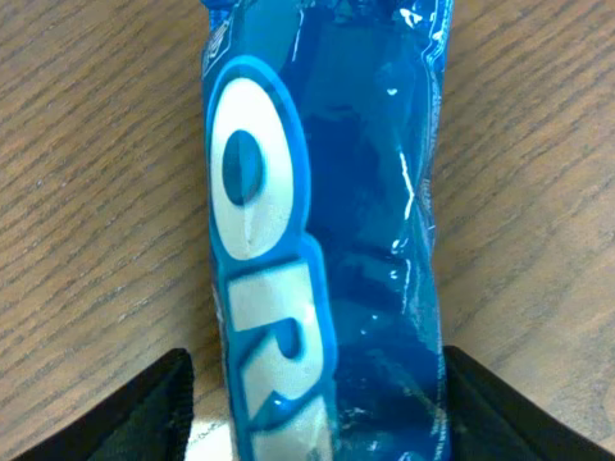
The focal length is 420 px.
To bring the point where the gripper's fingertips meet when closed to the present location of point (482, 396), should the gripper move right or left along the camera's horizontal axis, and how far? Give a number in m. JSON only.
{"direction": "right", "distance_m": 0.030}

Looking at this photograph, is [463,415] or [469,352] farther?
[469,352]

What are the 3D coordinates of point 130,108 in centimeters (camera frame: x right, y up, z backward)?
(-4.5, 3.1, -10.4)

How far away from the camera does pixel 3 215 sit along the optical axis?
0.108 meters

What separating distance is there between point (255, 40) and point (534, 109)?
70 millimetres

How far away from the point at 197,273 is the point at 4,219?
5.4 centimetres

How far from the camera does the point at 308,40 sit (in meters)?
0.065

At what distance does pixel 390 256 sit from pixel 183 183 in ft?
0.195

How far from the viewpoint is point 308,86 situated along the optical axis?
0.066 m

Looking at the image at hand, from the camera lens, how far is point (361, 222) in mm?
68

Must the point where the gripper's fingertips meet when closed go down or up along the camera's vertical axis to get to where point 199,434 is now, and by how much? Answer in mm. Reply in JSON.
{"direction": "down", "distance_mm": 19}

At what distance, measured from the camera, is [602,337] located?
0.327ft

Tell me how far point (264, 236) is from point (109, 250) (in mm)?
58

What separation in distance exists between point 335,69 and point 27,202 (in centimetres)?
9.0

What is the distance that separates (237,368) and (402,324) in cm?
3.0

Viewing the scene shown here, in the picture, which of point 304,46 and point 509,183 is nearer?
point 304,46

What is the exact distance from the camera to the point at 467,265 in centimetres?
10.1

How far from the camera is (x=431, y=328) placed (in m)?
0.072

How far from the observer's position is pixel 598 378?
0.100 meters

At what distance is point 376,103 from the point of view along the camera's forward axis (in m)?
0.067

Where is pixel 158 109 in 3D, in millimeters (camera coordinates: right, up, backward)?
(-37, 30, -104)

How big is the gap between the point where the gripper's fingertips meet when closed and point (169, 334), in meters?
0.038

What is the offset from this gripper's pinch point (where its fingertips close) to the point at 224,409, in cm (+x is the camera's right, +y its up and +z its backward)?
(-2.1, -1.2, -1.2)

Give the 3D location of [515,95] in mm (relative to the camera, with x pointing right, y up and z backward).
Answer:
(49, 32, -98)
